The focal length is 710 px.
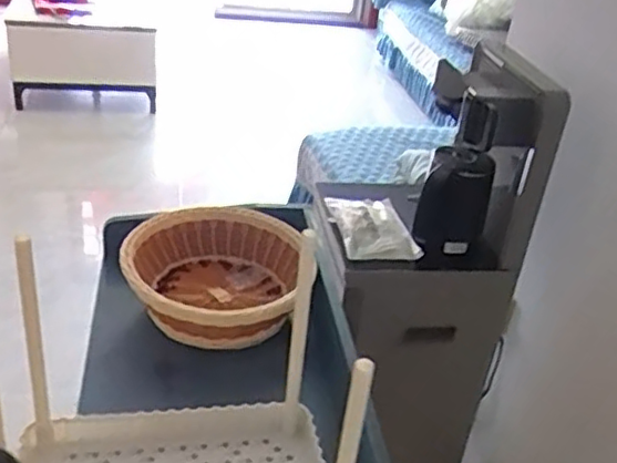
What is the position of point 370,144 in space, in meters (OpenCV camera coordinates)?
(0.235, -0.329, 2.687)

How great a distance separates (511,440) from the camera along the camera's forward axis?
1.580 m

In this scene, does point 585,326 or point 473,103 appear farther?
point 585,326

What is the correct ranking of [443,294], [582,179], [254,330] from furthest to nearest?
[443,294] > [582,179] > [254,330]

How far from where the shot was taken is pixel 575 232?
4.065 ft

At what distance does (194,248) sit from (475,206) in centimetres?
49.6

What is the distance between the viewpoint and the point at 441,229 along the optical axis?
123.7cm

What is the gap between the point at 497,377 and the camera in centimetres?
158.2

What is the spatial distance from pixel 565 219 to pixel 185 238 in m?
0.679

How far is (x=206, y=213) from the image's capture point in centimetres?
101.2

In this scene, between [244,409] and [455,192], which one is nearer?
[244,409]

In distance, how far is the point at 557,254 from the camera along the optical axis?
4.305 ft

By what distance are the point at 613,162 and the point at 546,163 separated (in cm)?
19.8

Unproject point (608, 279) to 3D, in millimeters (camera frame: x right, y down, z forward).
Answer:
(511, 82, 1206)

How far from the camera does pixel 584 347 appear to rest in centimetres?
134.1

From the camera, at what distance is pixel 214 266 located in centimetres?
100.2

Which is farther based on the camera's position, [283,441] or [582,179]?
[582,179]

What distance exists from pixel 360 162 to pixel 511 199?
124.0cm

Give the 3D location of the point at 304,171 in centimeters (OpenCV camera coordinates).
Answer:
(-1.7, -23.4, 275.5)

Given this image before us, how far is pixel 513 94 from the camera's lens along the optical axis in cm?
121.2

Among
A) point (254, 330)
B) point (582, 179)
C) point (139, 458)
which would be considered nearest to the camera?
point (139, 458)

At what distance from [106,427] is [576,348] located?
95.8 cm

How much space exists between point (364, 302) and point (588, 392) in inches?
19.63
